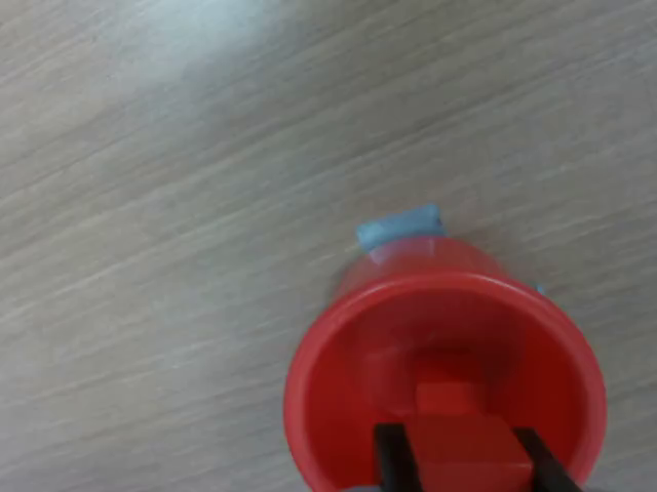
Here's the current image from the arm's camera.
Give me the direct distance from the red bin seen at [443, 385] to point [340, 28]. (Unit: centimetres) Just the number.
13.7
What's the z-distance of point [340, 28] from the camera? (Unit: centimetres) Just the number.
23.1
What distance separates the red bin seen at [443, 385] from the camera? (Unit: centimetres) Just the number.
23.2
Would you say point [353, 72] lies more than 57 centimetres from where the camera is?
nope
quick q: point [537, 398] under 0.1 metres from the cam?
nope
